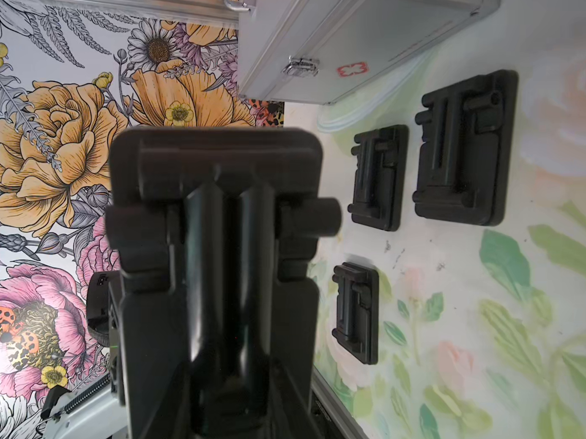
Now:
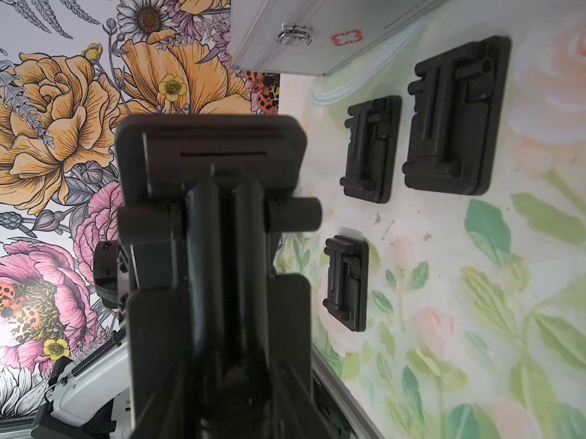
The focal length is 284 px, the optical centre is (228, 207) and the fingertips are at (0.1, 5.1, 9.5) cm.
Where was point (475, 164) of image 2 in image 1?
[488, 194]
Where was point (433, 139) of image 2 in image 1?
[443, 169]
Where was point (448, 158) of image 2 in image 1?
[460, 188]
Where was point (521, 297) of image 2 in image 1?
[545, 334]
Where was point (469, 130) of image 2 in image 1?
[480, 161]
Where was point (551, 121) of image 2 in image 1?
[565, 153]
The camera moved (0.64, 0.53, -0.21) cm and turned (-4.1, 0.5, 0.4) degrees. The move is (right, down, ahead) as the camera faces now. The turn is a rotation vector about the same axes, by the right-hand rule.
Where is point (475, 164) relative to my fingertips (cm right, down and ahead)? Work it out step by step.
Match in image 1: (488, 194)
Lens distortion: small
Without the rotation = (488, 194) rotated by (4.1, -0.5, -0.4) degrees = (485, 172)
Parallax in x = 485 - 475 = 10 px
Pixels from centre = 485 - 228 = 257 px
Depth = (focal length × move right - pixels from centre × move ahead) / parallax = (284 × 0.64 - 257 × (-0.21)) / 10 = (181.76 - (-53.97)) / 10 = 235.73 / 10 = 23.6 cm
Right of the camera ≈ 20.6 cm
Down from the camera ≈ -3.4 cm
From the fingertips = (right, down, depth) - fingertips = (20.6, -3.4, 23.6) - (0.1, 5.1, 9.5) = (20.5, -8.5, 14.1) cm
Would the fingertips close on that exact spot? no
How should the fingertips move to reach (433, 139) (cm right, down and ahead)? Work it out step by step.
Match in image 1: (443, 169)
Lens distortion: small
Without the rotation = (443, 169) rotated by (4.1, -0.5, -0.4) degrees = (441, 147)
Parallax in x = 441 - 433 = 8 px, too small to triangulate
Depth by eye ≈ 24.9 cm
Right of the camera ≈ 18.0 cm
Down from the camera ≈ -5.6 cm
From the fingertips = (right, down, depth) - fingertips = (18.0, -5.6, 24.9) - (0.1, 5.1, 9.5) = (17.9, -10.7, 15.4) cm
Would the fingertips close on that exact spot? no
